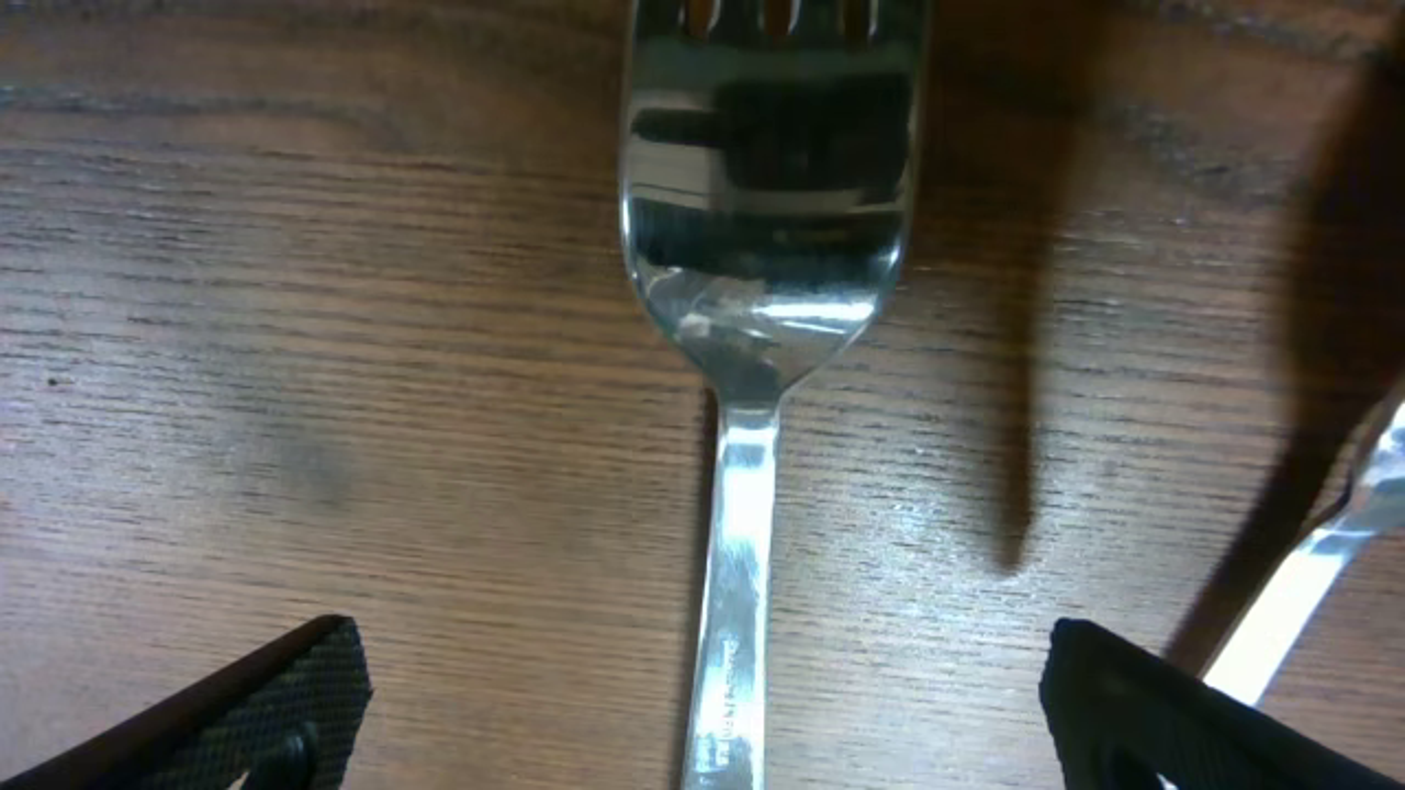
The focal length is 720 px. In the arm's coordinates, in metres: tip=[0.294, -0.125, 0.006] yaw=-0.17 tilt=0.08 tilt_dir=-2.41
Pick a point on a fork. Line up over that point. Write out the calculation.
Fork: pixel (773, 102)
Going straight down, the gripper lands at: (699, 593)
Offset right in the picture ≈ 0.008 m
Offset up in the picture ≈ 0.067 m
Picture right, in the arm's axes = (cos(yaw), sin(yaw)) = (cos(-0.17), sin(-0.17)) = (0.986, -0.169)
Picture up, in the arm's axes = (-sin(yaw), cos(yaw)) = (0.169, 0.986)
Move = offset right × picture right + offset up × picture up = 0.008 × (0.986, -0.169) + 0.067 × (0.169, 0.986) = (0.019, 0.065) m
Target = tip + move = (0.294, -0.125) + (0.019, 0.065) = (0.313, -0.060) m
Distance to move = √(0.019² + 0.065²) = 0.068 m
Lined up to begin with (within 0.02 m)? 0.068 ≥ 0.02, so no
